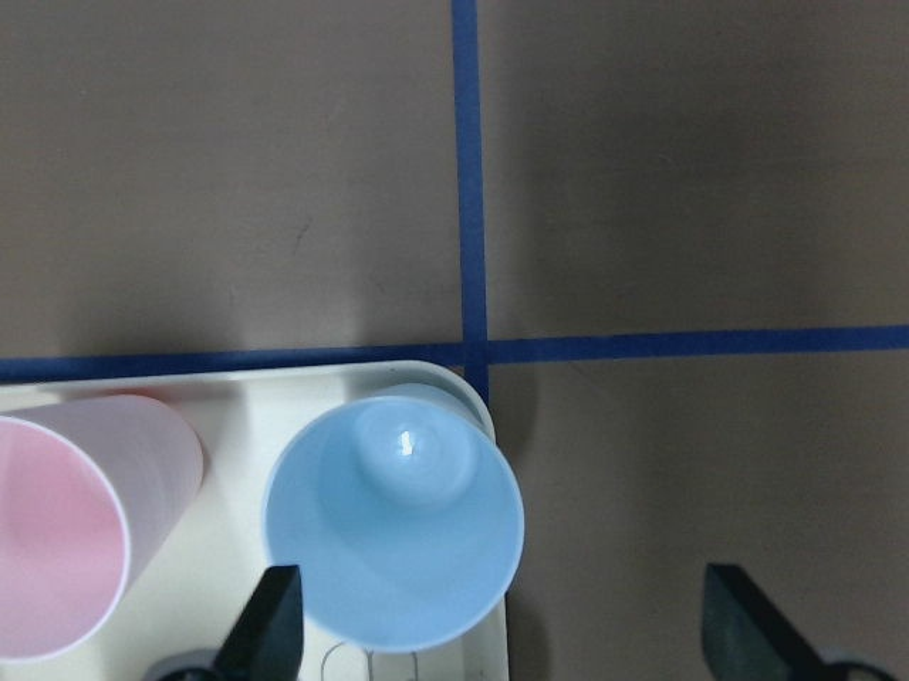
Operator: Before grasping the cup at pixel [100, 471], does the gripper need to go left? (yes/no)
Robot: Yes
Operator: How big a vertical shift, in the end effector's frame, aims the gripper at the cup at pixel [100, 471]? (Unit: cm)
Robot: up 1.6
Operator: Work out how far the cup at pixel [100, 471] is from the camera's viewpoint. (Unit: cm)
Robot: 19.3
